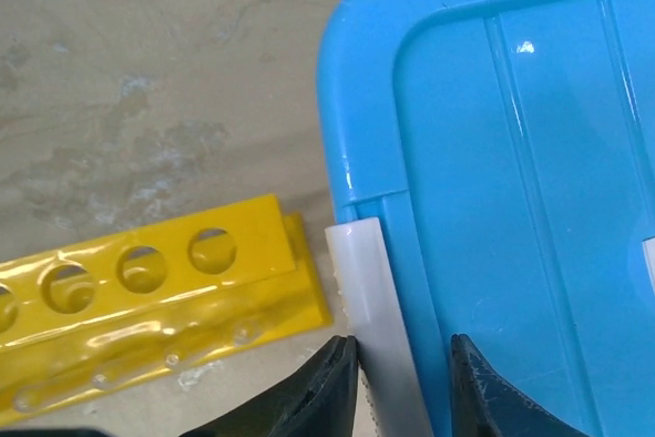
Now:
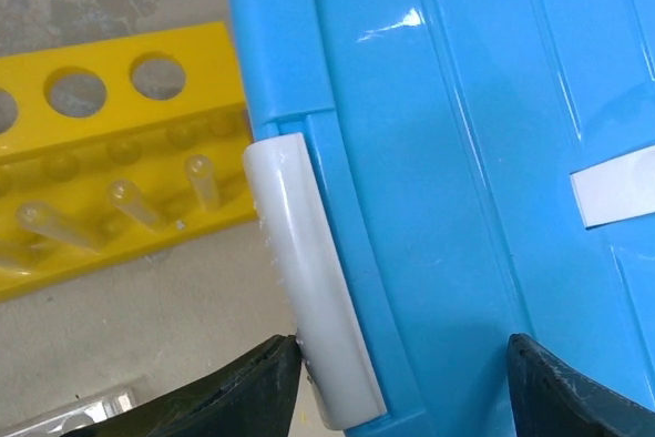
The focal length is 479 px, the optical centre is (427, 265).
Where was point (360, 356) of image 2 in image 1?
out of view
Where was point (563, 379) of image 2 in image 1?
on the gripper
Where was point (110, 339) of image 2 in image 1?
out of view
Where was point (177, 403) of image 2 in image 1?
on the gripper
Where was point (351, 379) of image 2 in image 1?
out of view
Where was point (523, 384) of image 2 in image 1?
on the gripper
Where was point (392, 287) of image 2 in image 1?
out of view
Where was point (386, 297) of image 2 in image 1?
out of view
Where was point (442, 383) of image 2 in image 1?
out of view
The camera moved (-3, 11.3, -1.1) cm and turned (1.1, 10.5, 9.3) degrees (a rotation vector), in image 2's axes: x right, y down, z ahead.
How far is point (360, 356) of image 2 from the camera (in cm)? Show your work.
Match in image 1: out of view, so can't triangulate
Depth ~ 12.7 cm
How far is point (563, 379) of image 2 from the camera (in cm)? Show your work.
Match in image 1: it moves with the camera, so can't triangulate
Depth ~ 10.4 cm
